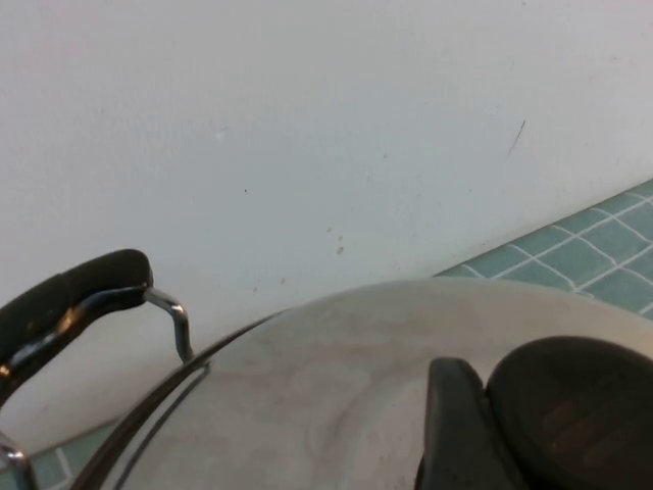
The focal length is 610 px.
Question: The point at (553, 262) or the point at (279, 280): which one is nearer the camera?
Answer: The point at (279, 280).

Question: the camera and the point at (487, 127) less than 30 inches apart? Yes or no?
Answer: Yes.

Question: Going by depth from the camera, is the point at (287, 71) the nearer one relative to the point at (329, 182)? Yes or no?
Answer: Yes.

